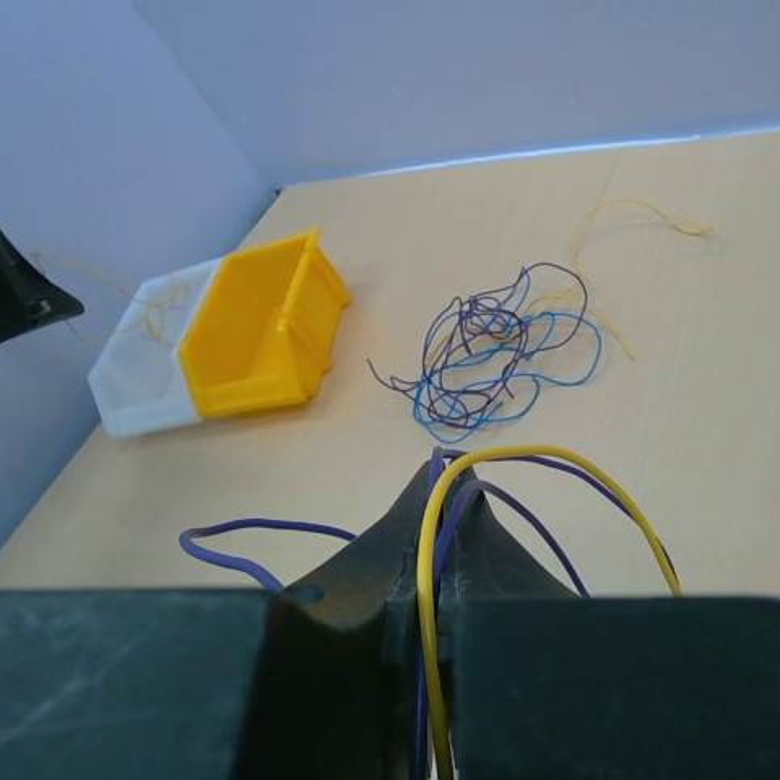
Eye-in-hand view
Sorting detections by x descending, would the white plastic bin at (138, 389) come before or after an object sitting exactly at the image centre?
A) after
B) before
A
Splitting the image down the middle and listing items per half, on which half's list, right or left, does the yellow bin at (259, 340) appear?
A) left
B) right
A
